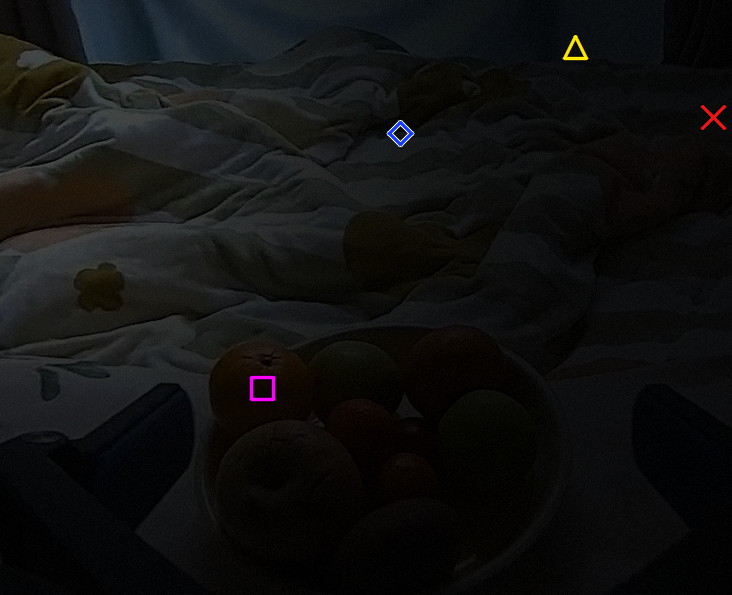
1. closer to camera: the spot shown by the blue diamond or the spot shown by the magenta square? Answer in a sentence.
It looks like the spot shown by the magenta square is nearer.
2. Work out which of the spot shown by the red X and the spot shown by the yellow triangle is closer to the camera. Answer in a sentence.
The spot shown by the red X sits closer.
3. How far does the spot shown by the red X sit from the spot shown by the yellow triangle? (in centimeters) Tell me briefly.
Best guess: 52.1 cm.
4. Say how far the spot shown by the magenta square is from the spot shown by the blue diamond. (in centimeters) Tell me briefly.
~84.7 cm
